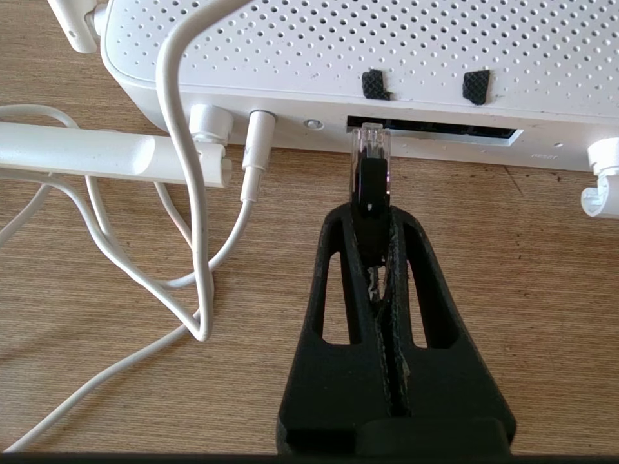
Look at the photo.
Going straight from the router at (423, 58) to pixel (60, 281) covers 16cm.
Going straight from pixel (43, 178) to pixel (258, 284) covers 9cm.
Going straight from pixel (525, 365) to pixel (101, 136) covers 17cm.
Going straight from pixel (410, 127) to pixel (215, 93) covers 7cm.
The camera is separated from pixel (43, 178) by 17cm.
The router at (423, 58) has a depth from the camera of 14cm.
